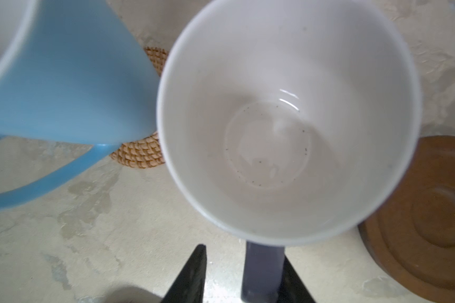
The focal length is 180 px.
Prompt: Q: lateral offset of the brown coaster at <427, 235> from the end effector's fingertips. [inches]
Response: right by 5.5

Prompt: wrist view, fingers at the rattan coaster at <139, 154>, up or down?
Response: up

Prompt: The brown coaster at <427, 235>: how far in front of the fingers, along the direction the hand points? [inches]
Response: 1.1

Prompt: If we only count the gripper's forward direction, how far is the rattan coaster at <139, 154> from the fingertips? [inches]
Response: 3.3

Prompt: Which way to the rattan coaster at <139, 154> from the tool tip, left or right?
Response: left

